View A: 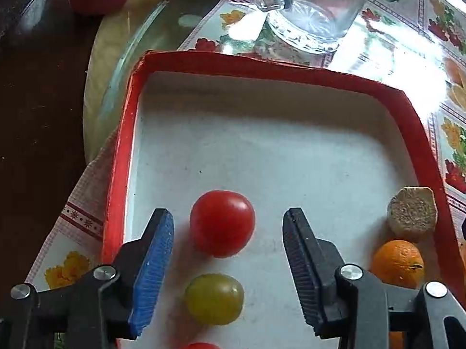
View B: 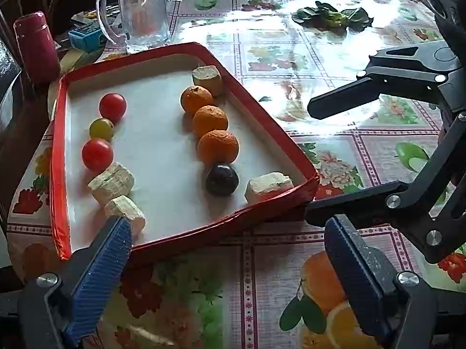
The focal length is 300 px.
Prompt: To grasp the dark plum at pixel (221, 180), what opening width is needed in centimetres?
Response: 2.8 cm.

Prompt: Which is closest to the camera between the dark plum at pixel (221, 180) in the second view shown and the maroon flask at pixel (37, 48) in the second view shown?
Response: The dark plum.

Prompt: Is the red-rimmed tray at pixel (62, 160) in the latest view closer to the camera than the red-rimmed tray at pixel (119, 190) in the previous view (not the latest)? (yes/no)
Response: No.

